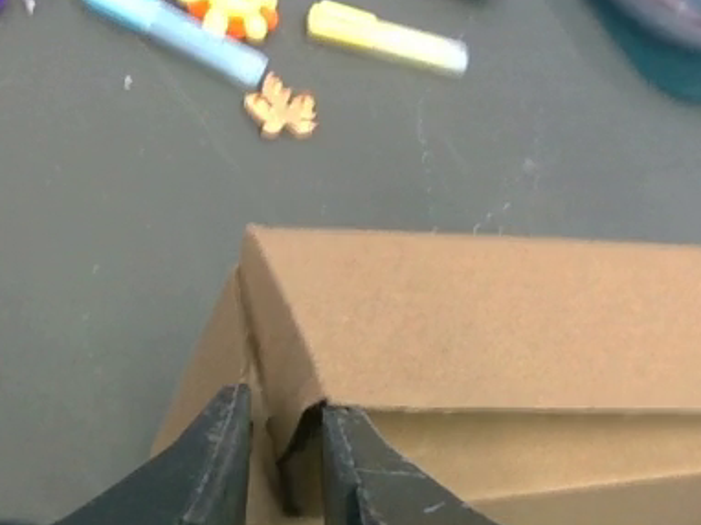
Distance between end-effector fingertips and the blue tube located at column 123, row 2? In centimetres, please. 35 centimetres
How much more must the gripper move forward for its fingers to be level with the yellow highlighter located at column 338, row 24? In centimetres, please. 37 centimetres
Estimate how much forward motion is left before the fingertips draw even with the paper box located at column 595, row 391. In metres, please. 0.01 metres
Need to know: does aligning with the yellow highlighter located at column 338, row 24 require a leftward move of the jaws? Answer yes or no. No
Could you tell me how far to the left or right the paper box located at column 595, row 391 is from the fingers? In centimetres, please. Right by 7 centimetres
